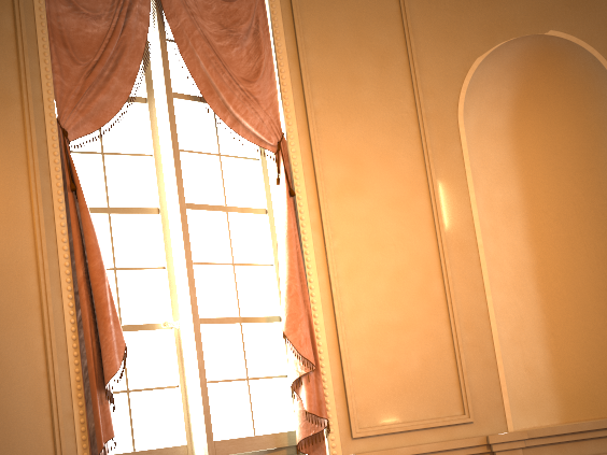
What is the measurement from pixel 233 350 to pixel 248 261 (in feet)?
1.70

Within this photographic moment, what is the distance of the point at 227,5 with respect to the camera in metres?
5.39

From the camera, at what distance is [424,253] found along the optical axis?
5.38 metres

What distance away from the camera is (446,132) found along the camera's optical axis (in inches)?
219

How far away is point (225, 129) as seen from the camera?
524cm

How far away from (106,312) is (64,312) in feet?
0.66

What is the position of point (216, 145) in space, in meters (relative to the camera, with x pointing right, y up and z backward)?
(-0.48, 0.45, -5.34)

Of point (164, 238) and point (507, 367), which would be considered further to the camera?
point (507, 367)

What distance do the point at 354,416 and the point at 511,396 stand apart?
3.34 ft

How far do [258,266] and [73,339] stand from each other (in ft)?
4.15

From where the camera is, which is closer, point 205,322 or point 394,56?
point 205,322

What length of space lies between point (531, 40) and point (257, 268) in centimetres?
213

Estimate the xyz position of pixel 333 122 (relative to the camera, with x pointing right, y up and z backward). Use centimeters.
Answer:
(17, 59, -545)

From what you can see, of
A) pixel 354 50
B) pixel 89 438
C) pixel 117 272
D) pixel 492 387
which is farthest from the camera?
pixel 354 50

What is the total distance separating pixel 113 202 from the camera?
4.99m

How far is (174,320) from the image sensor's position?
498cm

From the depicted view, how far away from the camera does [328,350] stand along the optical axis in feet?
16.8

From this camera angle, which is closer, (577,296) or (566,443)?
(566,443)

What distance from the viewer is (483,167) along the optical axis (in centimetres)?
585

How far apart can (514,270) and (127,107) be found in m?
2.50

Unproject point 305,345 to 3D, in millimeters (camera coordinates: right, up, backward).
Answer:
(8, -621, -4977)

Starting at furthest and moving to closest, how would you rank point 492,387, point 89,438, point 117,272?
point 492,387 → point 117,272 → point 89,438

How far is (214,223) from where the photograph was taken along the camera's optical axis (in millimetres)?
5189
